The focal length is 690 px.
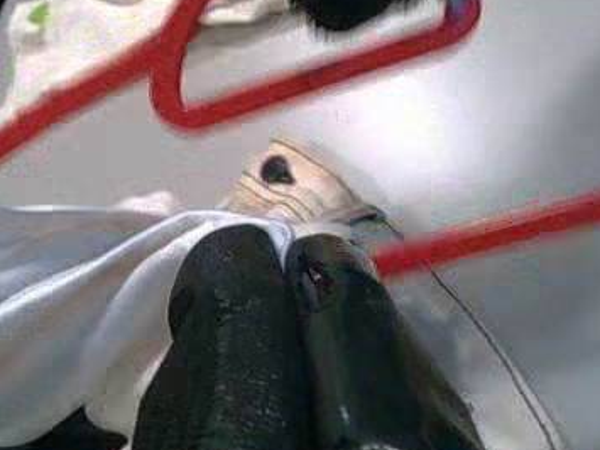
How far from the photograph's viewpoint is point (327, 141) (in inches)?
14.78

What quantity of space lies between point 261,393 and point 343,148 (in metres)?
0.312

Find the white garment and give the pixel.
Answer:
[14,291]

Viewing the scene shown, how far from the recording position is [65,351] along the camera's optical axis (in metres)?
0.136

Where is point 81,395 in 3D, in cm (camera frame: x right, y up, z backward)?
(-4.5, -3.5, -13.8)

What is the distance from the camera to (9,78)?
0.678 metres

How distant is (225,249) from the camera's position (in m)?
0.084

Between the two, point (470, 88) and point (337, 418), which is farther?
point (470, 88)

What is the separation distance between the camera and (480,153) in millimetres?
322

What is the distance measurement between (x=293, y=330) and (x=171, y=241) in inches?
2.30

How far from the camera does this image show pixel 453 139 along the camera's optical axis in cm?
33.4

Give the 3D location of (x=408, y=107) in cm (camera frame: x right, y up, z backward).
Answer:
(5.4, 6.0, -35.8)

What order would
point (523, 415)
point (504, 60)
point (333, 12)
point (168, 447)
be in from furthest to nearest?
point (504, 60) > point (523, 415) > point (333, 12) > point (168, 447)

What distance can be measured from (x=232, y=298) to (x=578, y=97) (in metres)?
0.276

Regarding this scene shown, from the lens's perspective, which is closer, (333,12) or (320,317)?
(320,317)

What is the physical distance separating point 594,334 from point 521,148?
0.091 meters

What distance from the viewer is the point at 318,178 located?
13.65 inches

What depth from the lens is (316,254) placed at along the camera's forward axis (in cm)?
8.5
